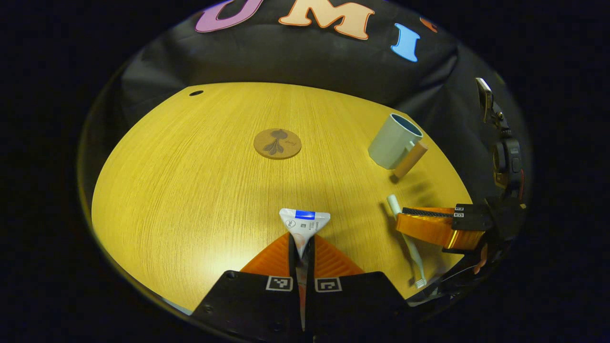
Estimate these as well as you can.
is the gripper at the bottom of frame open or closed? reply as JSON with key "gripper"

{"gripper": "closed"}

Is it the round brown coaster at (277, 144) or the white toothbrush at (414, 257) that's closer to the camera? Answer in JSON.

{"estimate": "white toothbrush"}

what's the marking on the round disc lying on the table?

a dark plant-like shape

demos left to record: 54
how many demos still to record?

54 demos

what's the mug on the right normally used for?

drinking hot drinks

